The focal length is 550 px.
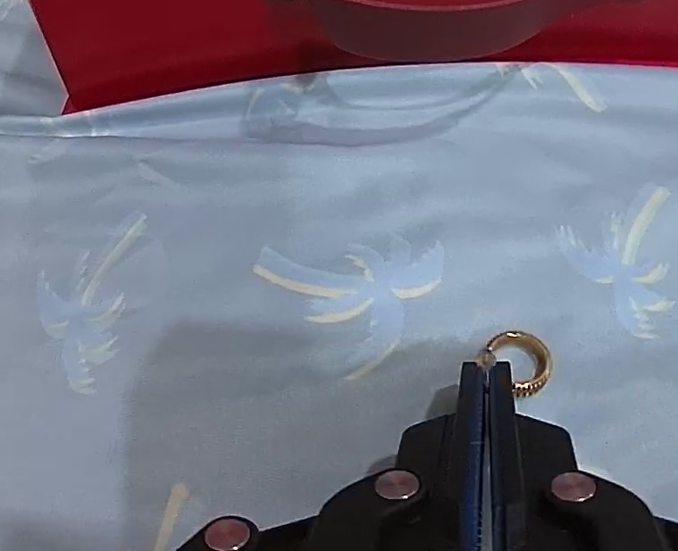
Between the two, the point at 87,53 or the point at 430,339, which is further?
the point at 87,53

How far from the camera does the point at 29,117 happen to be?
0.193 m

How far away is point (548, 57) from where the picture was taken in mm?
189

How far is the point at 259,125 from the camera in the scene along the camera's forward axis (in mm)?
180

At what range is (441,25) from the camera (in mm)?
136

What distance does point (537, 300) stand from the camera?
140 millimetres

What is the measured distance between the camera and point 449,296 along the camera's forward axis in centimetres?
14.3

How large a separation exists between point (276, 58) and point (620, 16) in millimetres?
131

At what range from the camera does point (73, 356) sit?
14.1 centimetres

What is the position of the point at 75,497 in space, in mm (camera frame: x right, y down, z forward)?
(-70, 55, 121)

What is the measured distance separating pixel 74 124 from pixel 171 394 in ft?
0.381

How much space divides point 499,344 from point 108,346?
4.13 inches

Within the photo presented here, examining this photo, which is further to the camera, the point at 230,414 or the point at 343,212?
the point at 343,212

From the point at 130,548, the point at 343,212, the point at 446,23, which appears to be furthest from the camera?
the point at 343,212

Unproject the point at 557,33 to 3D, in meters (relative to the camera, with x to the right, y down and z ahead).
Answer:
(0.078, -0.091, 0.180)

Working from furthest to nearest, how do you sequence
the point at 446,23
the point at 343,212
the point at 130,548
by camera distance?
the point at 343,212 > the point at 446,23 > the point at 130,548

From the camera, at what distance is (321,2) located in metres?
0.134

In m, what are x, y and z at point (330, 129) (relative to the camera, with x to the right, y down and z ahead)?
(-0.004, -0.047, 0.177)

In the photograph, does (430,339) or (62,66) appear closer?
(430,339)

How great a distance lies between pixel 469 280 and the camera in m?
0.145

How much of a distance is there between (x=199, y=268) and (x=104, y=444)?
55 millimetres

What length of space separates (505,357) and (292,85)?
0.391 feet

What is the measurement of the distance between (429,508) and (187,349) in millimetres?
82
